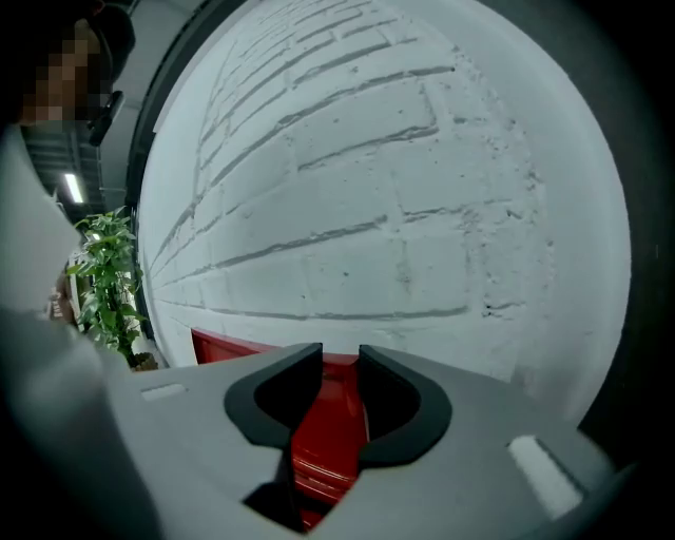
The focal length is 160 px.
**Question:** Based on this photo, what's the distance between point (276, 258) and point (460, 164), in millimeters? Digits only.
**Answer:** 154

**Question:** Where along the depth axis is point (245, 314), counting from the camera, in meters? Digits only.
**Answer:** 0.170

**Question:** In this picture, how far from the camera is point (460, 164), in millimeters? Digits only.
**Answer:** 72

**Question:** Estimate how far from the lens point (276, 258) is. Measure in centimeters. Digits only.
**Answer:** 13.7

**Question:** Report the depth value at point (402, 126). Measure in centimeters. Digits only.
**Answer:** 8.2

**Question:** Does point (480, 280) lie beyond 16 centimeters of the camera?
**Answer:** no

